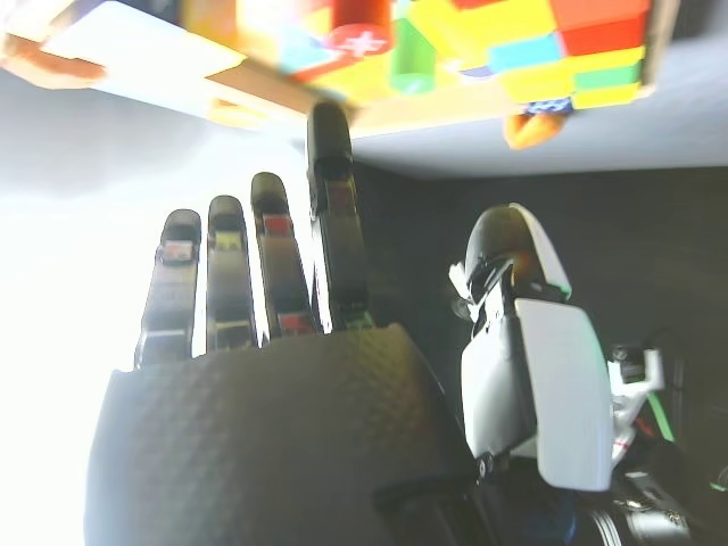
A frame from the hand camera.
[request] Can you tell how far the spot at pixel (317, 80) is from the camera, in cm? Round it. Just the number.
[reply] 27
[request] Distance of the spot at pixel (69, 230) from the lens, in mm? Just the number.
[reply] 356
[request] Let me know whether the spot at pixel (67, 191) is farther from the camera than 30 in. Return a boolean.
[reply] false
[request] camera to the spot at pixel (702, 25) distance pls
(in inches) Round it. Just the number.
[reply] 8
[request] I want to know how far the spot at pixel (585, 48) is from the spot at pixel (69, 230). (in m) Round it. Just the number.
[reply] 0.45
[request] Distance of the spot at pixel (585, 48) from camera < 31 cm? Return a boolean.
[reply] true
